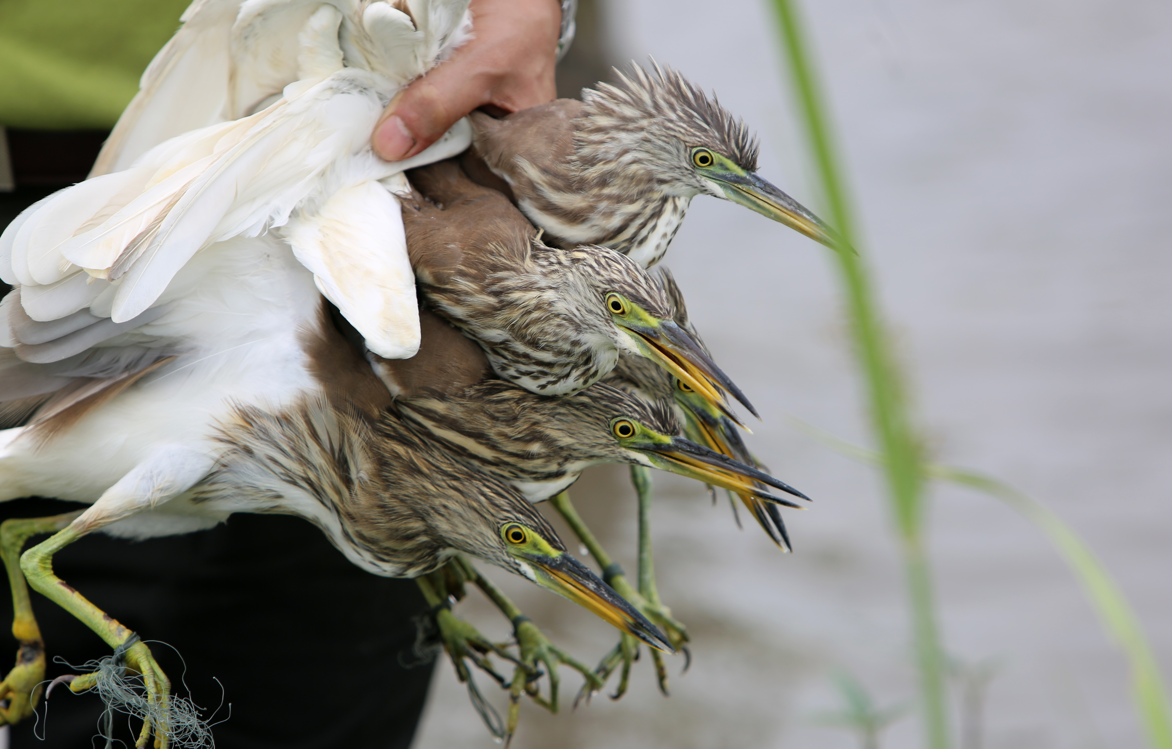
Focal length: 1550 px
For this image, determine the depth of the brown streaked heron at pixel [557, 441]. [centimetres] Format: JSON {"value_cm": 57.2}
